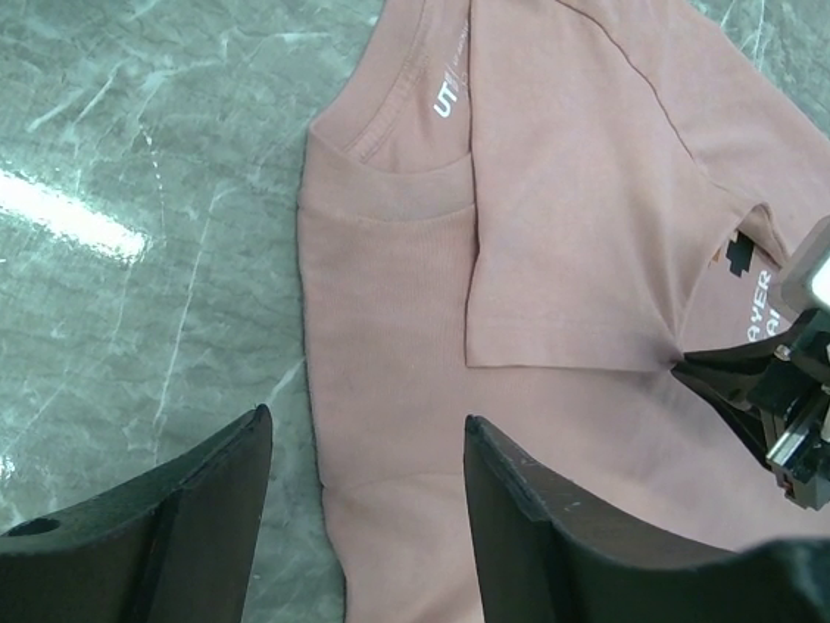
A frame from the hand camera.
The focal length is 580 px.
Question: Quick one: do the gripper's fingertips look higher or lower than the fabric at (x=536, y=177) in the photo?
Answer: lower

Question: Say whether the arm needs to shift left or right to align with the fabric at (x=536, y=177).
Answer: right

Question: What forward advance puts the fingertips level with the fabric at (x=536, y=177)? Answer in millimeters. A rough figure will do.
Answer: about 181 mm

